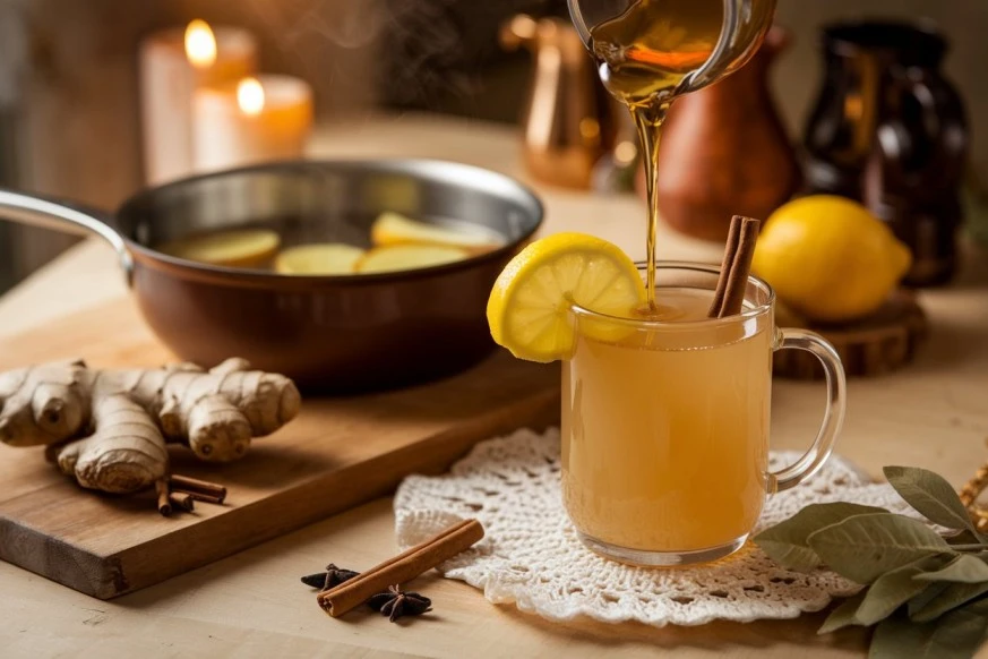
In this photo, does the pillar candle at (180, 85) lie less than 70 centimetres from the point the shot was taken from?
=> No.
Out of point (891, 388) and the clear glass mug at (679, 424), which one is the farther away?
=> Point (891, 388).
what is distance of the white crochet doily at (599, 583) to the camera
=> 76.1 centimetres.
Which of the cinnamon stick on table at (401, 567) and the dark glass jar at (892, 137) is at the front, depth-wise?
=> The cinnamon stick on table.
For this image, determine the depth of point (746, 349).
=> 75.1 centimetres.
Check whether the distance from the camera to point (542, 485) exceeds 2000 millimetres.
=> No.
